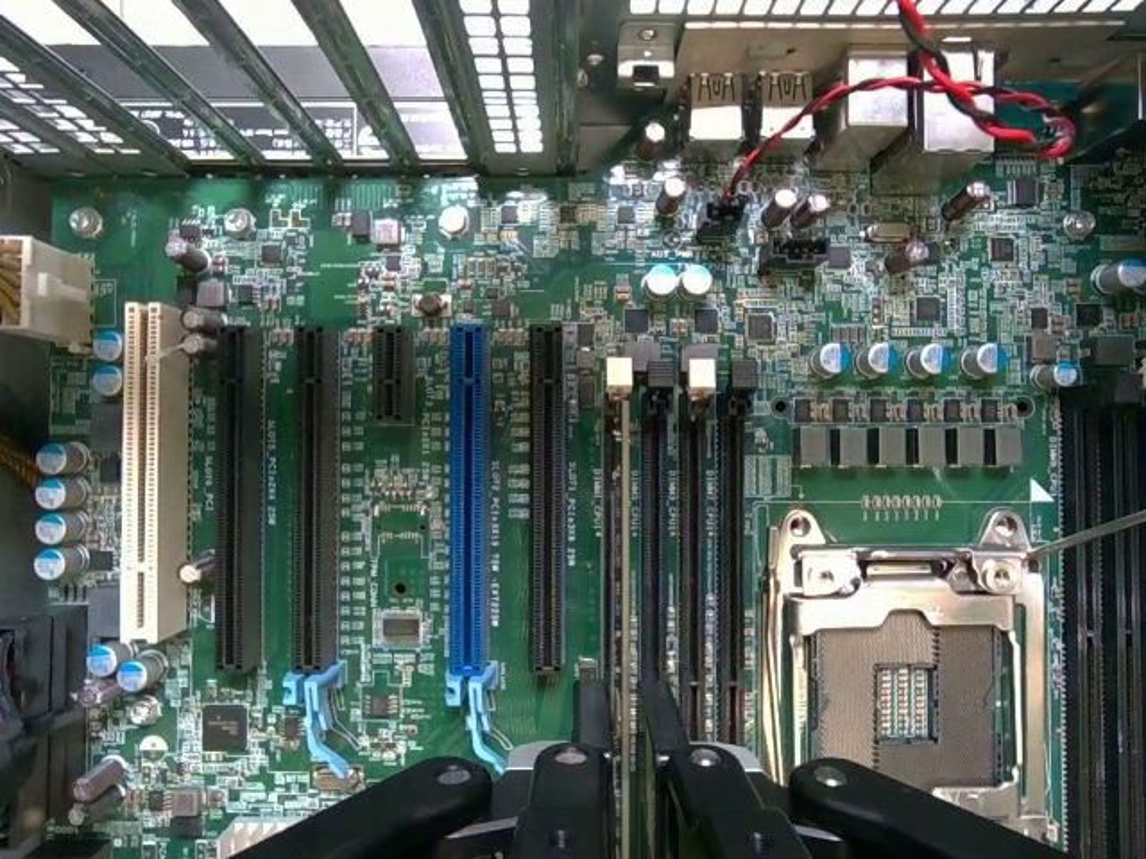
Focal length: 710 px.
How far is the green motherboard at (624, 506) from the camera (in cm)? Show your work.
Real size ~ 26.1 cm
Edge pixels: (94, 515), (1055, 500)
Size in the image = sqrt((1055 - 94)**2 + (515 - 500)**2) = 961 px
Distance from the camera = focal length * real size / size in the image = 710 * 26.1 / 961 = 19.3 cm
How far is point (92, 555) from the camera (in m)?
0.19
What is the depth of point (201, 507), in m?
0.19
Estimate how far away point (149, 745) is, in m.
0.19
